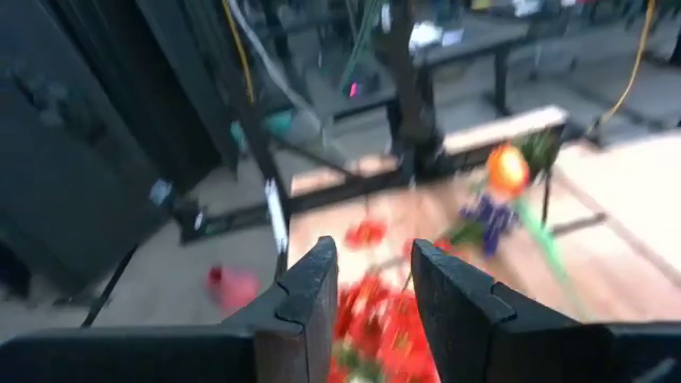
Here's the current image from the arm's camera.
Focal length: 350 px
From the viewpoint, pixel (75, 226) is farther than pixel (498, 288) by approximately 199.8 centimeters.
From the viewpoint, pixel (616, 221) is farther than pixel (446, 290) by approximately 52.5 centimeters.
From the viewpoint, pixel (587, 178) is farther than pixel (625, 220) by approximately 11.0 centimeters.
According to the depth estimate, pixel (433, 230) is 69.7 centimeters from the camera.
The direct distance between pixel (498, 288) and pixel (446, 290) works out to 1.1 centimeters.
